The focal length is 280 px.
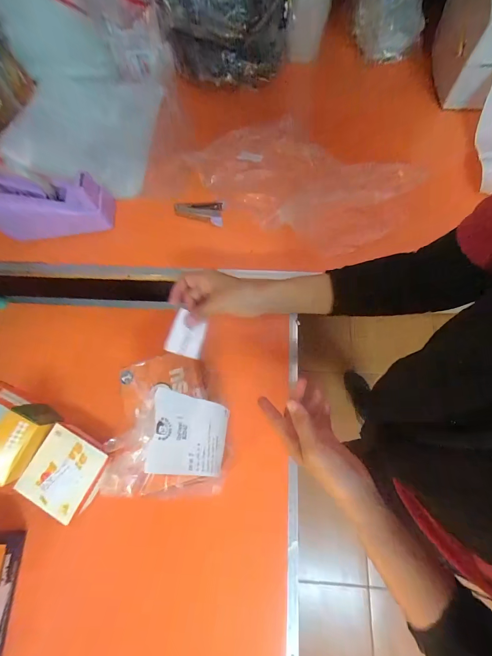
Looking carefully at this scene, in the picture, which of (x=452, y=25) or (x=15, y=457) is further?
(x=452, y=25)

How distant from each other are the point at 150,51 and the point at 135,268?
46.5 cm

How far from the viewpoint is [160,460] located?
267 millimetres

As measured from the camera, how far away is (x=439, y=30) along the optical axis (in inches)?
22.53

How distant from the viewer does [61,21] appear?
52.7 cm

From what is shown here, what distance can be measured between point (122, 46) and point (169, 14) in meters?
0.120

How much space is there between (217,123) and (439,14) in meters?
0.506

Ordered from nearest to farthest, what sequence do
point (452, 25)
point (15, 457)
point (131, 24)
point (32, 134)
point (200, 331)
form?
point (200, 331) → point (15, 457) → point (131, 24) → point (452, 25) → point (32, 134)

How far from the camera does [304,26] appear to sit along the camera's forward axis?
547 mm

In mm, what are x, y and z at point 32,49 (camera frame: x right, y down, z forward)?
(-430, -560, 573)

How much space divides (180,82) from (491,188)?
0.671m

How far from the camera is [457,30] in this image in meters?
0.586

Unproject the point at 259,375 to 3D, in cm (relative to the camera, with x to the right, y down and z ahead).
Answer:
(3.0, 10.4, 63.0)

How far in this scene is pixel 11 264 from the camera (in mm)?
505

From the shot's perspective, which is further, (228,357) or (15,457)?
(228,357)

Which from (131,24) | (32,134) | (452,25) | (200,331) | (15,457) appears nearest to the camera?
(200,331)

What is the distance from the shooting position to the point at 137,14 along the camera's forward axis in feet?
1.626

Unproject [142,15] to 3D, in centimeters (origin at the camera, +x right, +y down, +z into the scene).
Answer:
(-18.2, -55.3, 50.3)

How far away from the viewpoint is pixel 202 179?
531mm

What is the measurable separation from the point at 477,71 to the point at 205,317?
64.9 centimetres

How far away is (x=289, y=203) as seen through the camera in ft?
1.586

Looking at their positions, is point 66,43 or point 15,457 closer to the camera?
point 15,457

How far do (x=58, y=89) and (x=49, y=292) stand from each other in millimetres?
470
